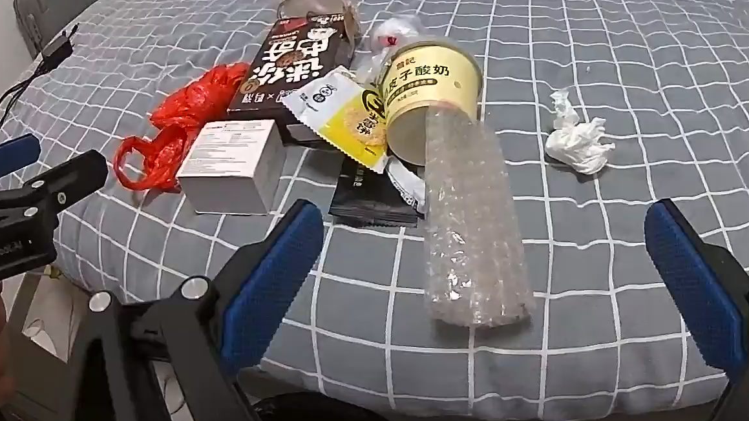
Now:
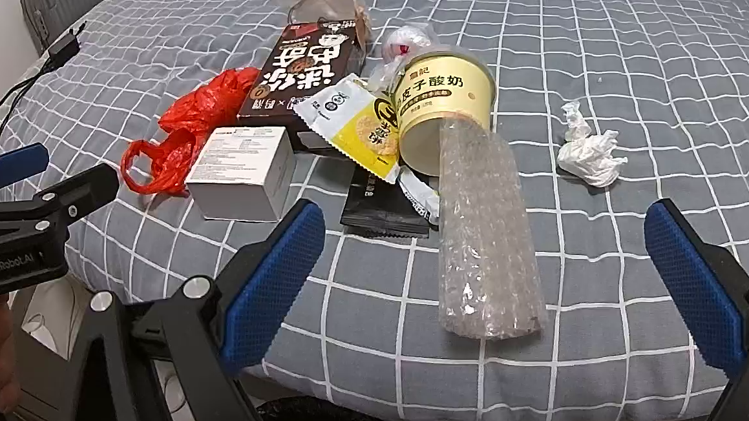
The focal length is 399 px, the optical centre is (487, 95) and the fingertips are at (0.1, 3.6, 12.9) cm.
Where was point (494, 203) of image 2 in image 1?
[479, 190]
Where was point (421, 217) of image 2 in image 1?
[408, 206]
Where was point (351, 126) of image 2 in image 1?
[339, 118]
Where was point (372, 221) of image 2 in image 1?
[360, 211]
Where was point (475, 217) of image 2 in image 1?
[460, 204]
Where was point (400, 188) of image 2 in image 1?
[388, 177]
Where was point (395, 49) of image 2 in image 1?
[382, 41]
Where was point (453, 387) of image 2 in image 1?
[444, 376]
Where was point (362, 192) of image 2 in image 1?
[350, 182]
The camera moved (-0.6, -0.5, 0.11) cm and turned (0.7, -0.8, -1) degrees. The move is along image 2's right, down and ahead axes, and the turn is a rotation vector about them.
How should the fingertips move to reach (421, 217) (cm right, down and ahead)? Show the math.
In image 1: (408, 206)
Lens distortion: small
Without the rotation = (408, 206) rotated by (-0.7, 0.8, 1) degrees = (412, 210)
Shift in x = 412 - 421 = -9 px, too small to triangulate
Depth by eye ~ 26.0 cm
Right of the camera ~ -4.5 cm
Down from the camera ~ 8.3 cm
Offset = (right, down, depth) - fingertips = (-4.5, 8.3, 26.0) - (0.1, 3.6, 12.9) = (-4.6, 4.7, 13.1) cm
Would closing now pinch that exact spot? no
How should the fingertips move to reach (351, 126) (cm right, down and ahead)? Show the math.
In image 1: (339, 118)
Lens distortion: small
Without the rotation = (339, 118) rotated by (-0.7, 0.8, 1) degrees = (345, 120)
Shift in x = 345 - 351 = -6 px, too small to triangulate
Depth by eye ~ 28.0 cm
Right of the camera ~ -10.0 cm
Down from the camera ~ 2.3 cm
Offset = (right, down, depth) - fingertips = (-10.0, 2.3, 28.0) - (0.1, 3.6, 12.9) = (-10.1, -1.3, 15.1) cm
Would closing now pinch that exact spot? no
